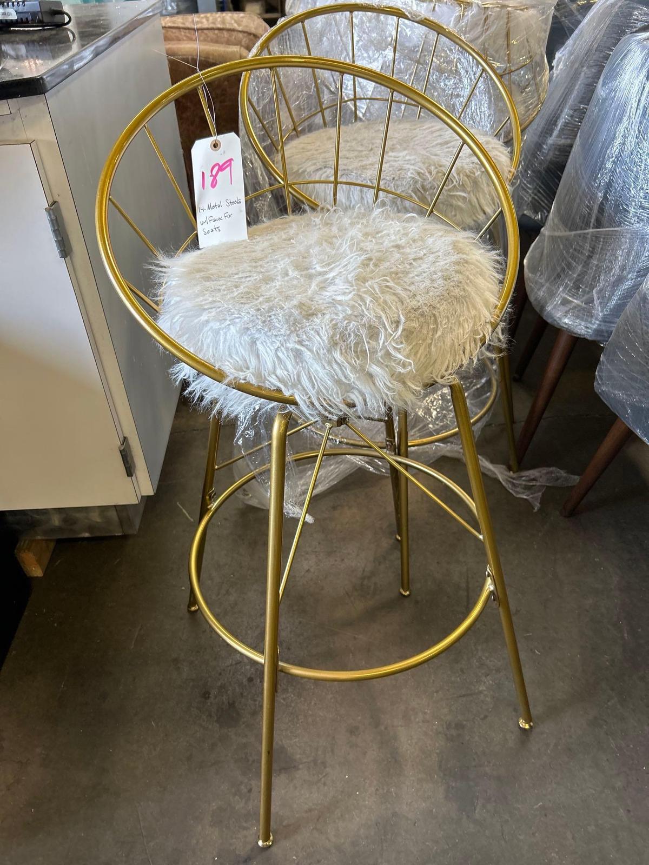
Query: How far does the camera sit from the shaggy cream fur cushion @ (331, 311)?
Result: 0.877 m
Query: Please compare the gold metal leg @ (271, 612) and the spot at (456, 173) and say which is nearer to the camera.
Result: the gold metal leg @ (271, 612)
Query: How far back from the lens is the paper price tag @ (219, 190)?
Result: 0.975 m
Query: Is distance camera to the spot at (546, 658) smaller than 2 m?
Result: yep
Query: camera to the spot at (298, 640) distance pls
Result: 1.381 m
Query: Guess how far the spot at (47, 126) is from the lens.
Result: 1.067 m
